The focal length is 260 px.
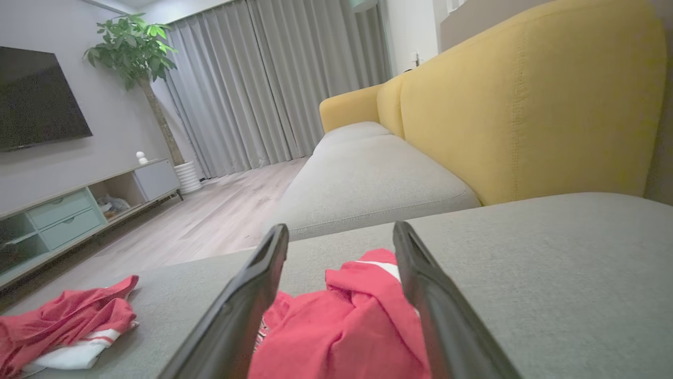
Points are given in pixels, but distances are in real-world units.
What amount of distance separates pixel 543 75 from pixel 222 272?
655 mm

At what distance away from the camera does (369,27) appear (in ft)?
10.489

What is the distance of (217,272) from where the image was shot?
431 mm

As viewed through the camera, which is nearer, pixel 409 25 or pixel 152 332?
pixel 152 332

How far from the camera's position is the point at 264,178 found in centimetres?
302.5

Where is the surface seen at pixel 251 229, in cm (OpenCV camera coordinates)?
(-54.2, 11.6, 164.7)

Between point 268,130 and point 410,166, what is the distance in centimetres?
327.4

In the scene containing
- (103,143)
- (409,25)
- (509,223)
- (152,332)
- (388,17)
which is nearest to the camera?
(152,332)

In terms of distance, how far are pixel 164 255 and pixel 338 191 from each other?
4.615ft

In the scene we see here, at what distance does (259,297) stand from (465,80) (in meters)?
0.737

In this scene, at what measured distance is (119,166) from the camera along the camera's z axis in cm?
259.3

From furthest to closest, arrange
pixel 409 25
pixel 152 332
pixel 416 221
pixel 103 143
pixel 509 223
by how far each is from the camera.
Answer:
1. pixel 103 143
2. pixel 409 25
3. pixel 416 221
4. pixel 509 223
5. pixel 152 332

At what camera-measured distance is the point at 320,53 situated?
3325mm

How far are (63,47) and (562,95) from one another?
11.810 ft

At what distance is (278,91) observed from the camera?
3506 mm

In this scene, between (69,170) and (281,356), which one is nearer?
(281,356)

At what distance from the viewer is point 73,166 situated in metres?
2.158

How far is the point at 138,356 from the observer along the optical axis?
0.285 m

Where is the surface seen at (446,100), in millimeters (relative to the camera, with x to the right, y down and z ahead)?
(327, -330, 775)

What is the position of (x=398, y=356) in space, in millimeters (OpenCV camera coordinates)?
(40, 94, 167)

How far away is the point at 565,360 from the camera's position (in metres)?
0.184

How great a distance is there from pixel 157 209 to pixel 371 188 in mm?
2990

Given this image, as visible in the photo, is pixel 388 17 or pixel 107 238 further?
pixel 388 17
